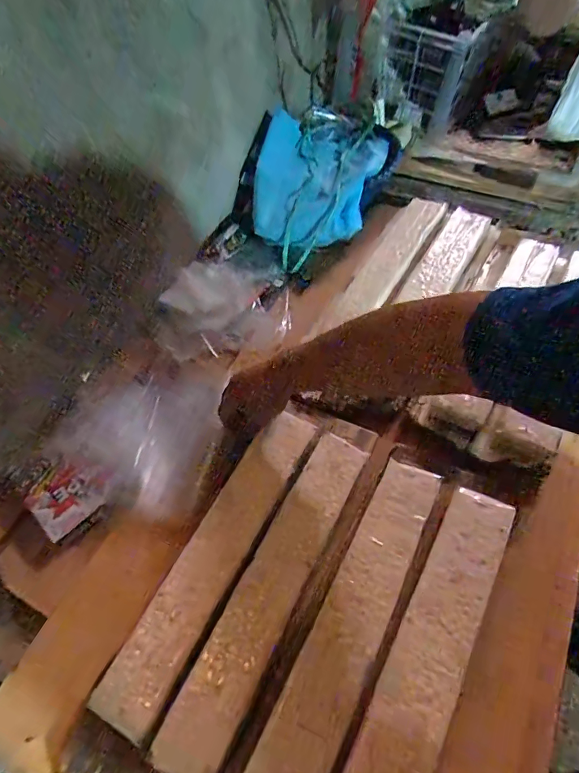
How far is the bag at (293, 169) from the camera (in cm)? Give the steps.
Endpoints: (333, 129), (299, 248)
Real size ≈ 24.1 cm
Apparent size = √((333 - 299)² + (248 - 129)²) = 124 px
Focal length ≈ 440 px
Distance = focal length · real size / apparent size = 440 · 24.1 / 124 = 85.5 cm
